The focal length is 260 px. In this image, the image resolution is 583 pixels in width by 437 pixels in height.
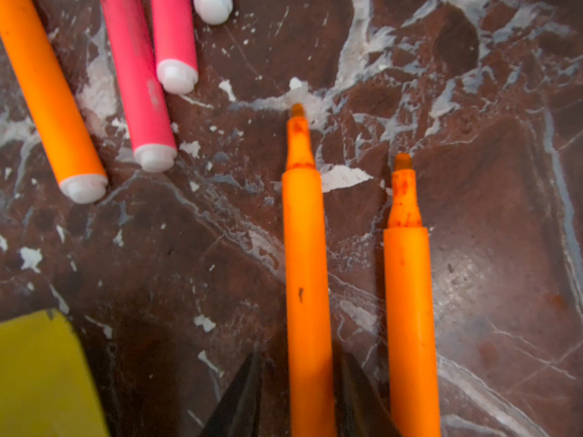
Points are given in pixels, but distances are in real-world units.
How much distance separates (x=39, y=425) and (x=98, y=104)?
0.119m

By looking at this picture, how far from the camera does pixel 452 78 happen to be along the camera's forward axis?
0.342ft

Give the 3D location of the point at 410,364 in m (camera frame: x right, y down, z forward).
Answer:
(0.040, 0.045, 0.085)

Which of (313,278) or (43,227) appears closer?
(313,278)

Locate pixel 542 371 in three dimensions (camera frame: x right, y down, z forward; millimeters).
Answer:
(91, 52, 91)

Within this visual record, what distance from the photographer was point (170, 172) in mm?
113

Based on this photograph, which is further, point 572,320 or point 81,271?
point 81,271

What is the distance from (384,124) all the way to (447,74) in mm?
32

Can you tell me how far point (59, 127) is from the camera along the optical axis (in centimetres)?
10.7

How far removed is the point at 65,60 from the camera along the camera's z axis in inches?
4.88

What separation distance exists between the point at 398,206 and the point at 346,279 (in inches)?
1.28

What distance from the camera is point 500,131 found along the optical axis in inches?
3.94

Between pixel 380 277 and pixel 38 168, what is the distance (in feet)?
0.506

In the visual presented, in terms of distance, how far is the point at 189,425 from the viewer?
0.334 ft

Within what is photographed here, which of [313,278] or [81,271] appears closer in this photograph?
[313,278]

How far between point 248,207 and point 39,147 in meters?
0.100

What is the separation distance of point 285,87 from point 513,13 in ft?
0.318

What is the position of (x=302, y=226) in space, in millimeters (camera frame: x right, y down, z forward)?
(4, 2, 89)

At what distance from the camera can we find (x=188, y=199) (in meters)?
0.111

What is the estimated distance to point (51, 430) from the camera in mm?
95

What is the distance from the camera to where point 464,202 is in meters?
0.099
